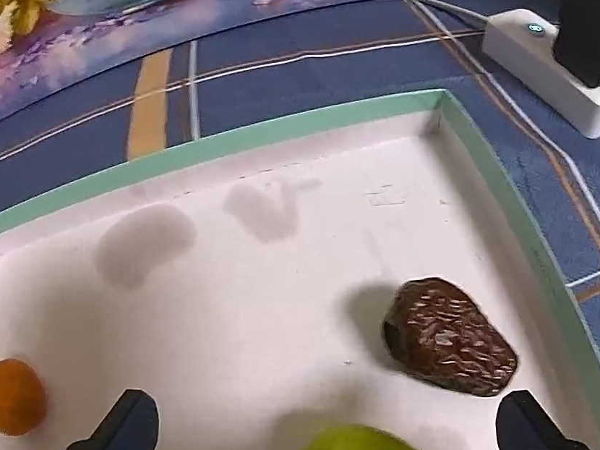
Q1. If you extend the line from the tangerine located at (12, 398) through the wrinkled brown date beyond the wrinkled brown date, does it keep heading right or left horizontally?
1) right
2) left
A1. 1

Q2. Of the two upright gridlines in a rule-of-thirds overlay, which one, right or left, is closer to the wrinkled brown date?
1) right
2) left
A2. 1

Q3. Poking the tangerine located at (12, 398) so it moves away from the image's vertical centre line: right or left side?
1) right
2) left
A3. 1

